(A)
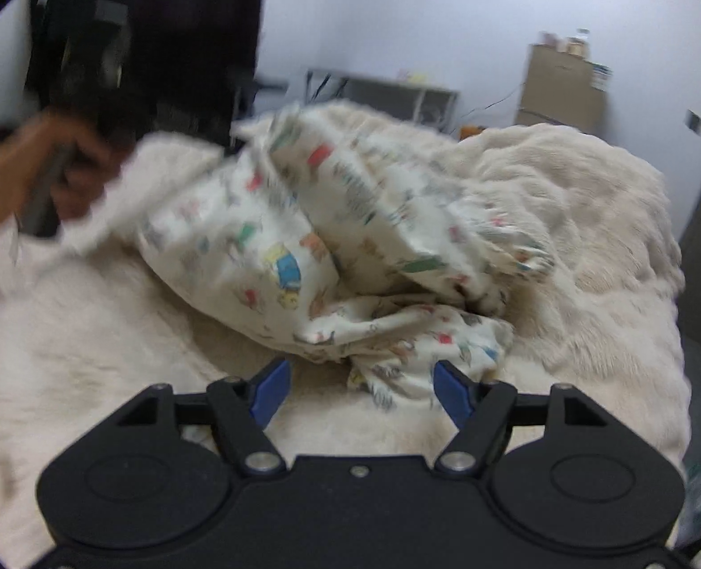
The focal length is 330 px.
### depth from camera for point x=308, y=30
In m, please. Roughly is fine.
2.1 metres

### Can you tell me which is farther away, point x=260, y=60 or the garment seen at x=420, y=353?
point x=260, y=60

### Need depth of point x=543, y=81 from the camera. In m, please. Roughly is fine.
1.0 metres

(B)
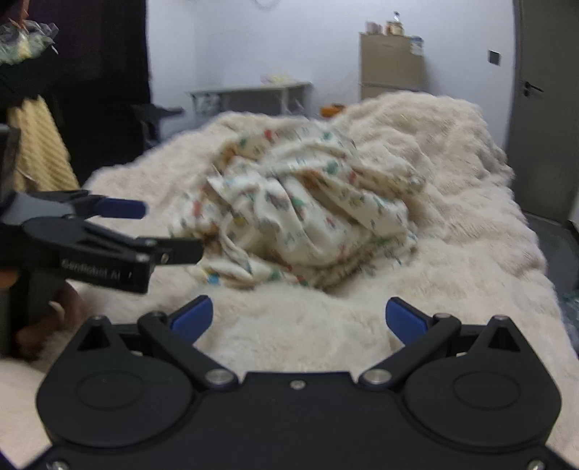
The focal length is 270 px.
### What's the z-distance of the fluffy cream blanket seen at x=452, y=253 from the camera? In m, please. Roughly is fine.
0.3 metres

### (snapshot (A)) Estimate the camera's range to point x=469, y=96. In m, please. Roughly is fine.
1.6 metres

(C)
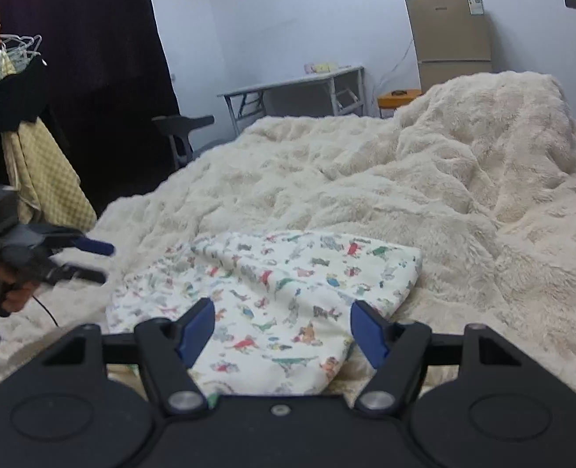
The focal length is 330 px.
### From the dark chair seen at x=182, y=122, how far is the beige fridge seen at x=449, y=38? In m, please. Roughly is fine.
1.4 metres

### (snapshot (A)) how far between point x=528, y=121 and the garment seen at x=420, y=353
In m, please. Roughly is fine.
1.4 metres

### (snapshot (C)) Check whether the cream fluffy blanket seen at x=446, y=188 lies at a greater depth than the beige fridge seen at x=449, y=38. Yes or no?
no

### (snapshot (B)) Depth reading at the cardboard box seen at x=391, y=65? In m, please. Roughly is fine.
1.2 metres

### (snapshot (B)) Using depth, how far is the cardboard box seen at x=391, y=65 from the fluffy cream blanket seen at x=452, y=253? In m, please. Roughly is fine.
1.4 metres

